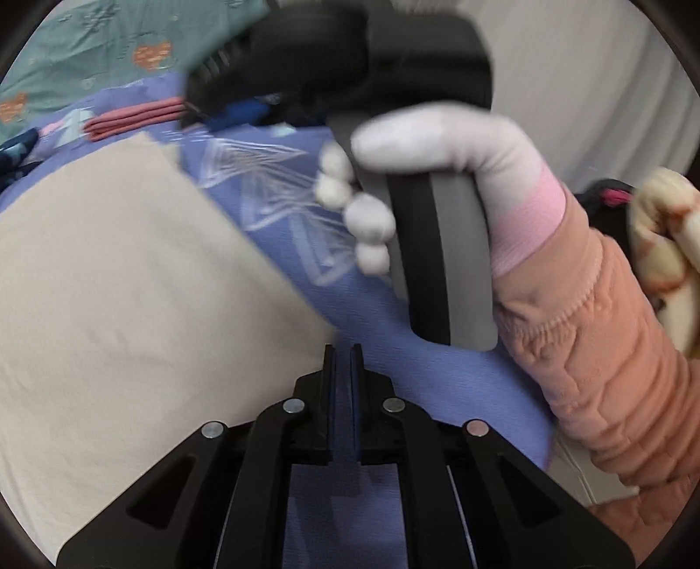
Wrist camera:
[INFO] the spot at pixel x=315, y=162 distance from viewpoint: 234 mm
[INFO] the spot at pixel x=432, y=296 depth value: 90 mm
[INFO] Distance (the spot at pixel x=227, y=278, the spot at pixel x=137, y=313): 56 mm
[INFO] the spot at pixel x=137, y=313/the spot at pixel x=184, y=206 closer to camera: The spot at pixel x=137, y=313
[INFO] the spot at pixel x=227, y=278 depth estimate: 139 mm
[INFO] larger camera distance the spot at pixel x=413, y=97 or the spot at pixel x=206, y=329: The spot at pixel x=206, y=329
